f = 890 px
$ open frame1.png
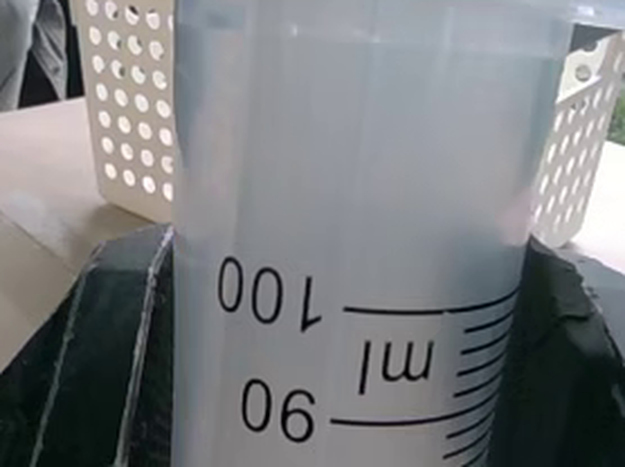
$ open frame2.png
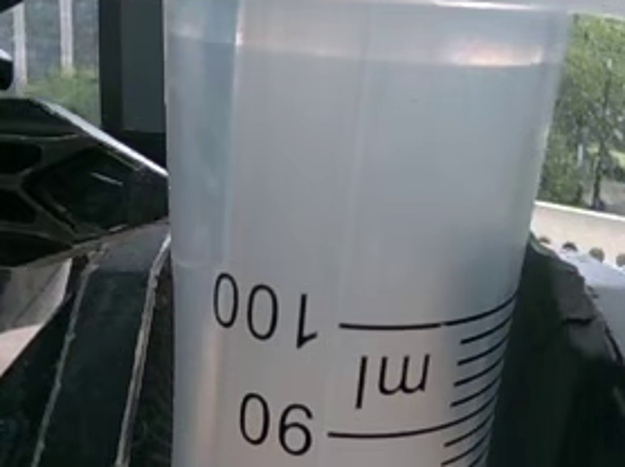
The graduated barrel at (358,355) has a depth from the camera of 8 cm.
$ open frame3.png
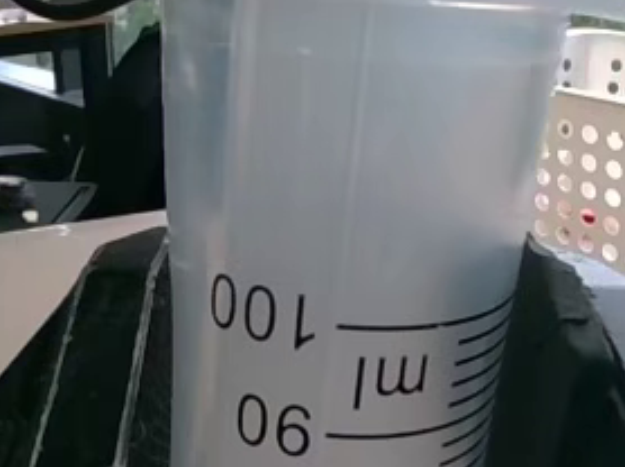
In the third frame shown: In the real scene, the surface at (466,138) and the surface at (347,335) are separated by 2 cm, point to point.
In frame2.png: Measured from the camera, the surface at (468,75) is 8 cm away.
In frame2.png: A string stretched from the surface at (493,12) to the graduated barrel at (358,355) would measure 3 cm.
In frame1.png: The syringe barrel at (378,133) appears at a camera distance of 8 cm.
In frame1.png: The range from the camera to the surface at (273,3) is 7 cm.
